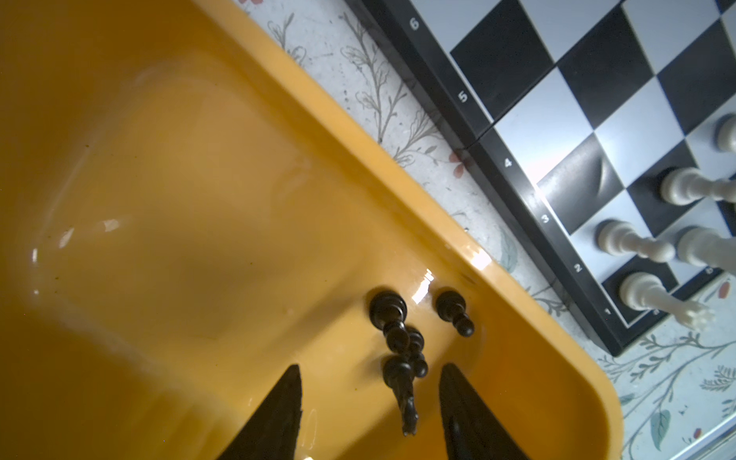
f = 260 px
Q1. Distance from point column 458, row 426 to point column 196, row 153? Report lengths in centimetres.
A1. about 13.9 cm

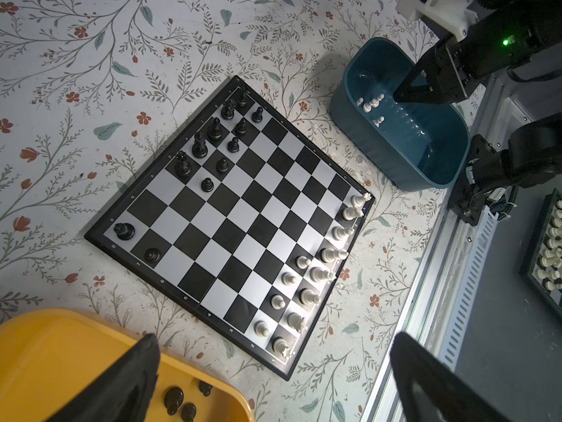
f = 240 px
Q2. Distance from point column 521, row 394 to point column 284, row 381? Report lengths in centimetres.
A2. about 45.4 cm

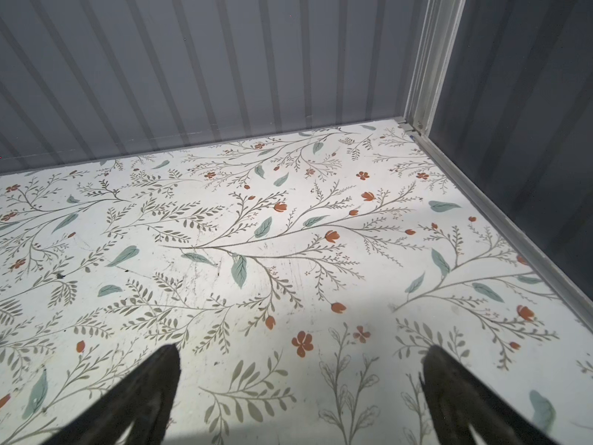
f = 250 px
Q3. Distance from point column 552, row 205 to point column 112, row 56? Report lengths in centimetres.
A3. about 58.4 cm

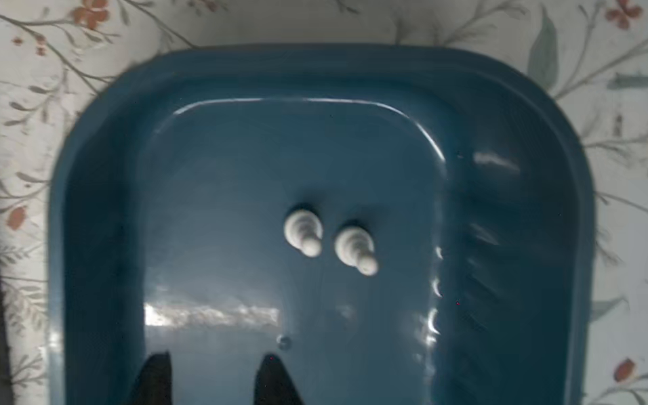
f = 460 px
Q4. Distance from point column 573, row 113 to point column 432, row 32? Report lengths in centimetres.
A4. about 7.0 cm

